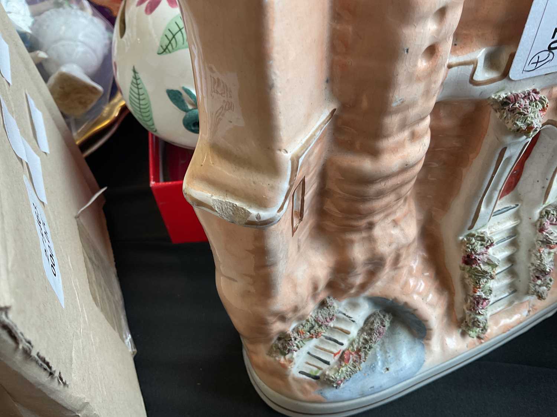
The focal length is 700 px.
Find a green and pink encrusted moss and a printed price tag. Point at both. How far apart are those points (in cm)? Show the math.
Green and pink encrusted moss: pixel (478, 281), depth ≈ 28.0 cm
Printed price tag: pixel (45, 243), depth ≈ 22.9 cm
Gap in the image plane ≈ 15.8 cm
Depth gap = 28.0 − 22.9 = 5.1 cm
Straight-line distance = √(gap in the image plane² + depth gap²) = √(15.8² + 5.1²) = 16.6 cm
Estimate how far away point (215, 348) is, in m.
0.339
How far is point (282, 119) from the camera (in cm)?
20.0
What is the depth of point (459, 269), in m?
0.283
